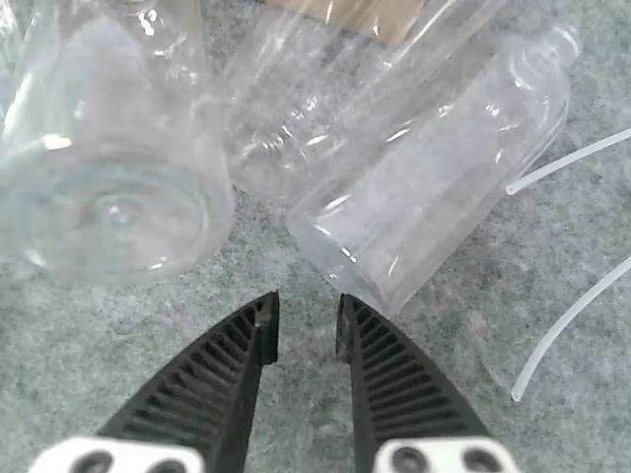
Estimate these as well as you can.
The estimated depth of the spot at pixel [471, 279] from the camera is 155 millimetres.
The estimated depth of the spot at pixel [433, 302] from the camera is 153 millimetres.
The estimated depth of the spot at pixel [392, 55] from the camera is 163 millimetres.
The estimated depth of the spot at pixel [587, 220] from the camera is 165 millimetres.
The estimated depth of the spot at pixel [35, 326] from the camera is 134 millimetres.
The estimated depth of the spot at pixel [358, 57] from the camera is 161 millimetres.
